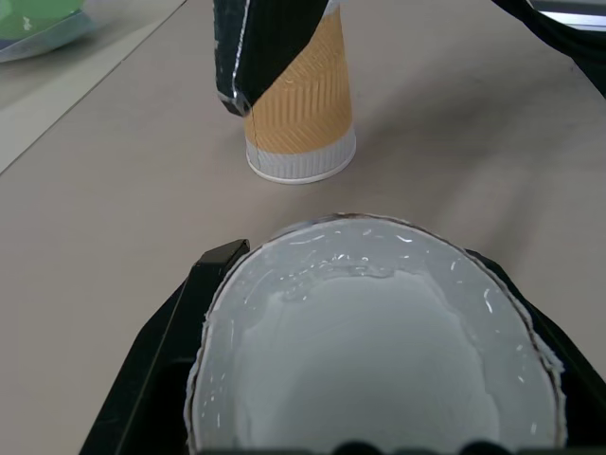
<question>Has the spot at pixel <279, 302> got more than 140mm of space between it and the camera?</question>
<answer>Nope.</answer>
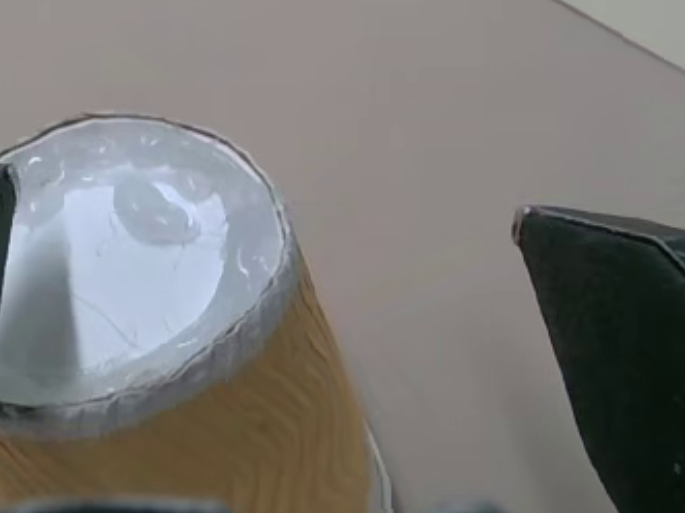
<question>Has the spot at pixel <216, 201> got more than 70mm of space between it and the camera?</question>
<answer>Yep.</answer>
